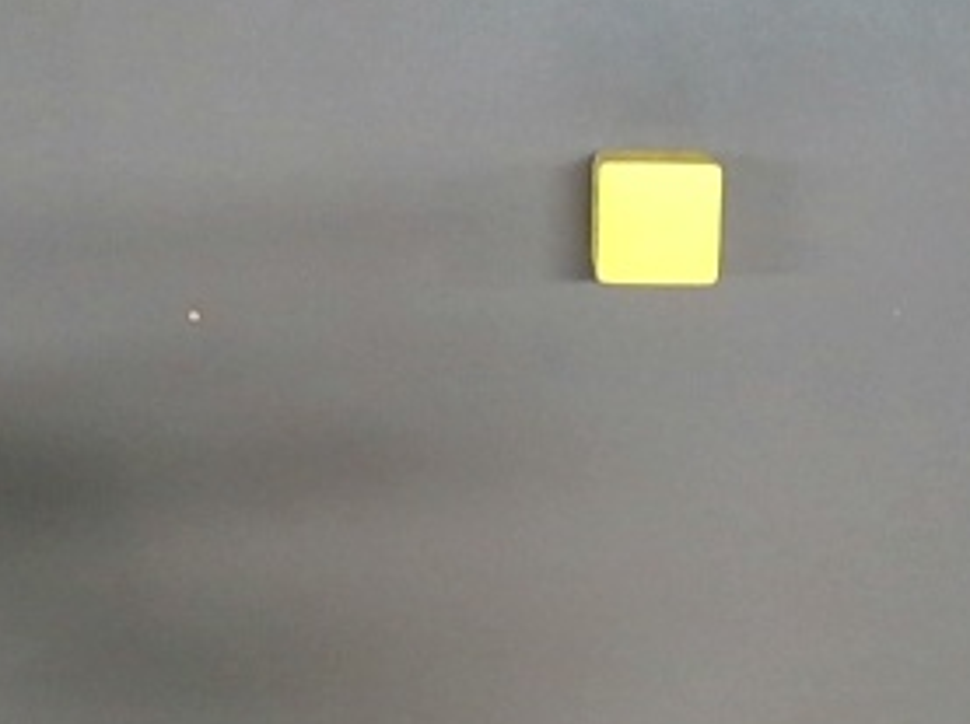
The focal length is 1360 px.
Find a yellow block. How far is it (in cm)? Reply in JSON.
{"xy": [653, 197], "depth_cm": 55.0}
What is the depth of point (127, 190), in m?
0.594
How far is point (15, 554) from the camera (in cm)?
63.6
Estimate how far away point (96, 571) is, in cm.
63.8
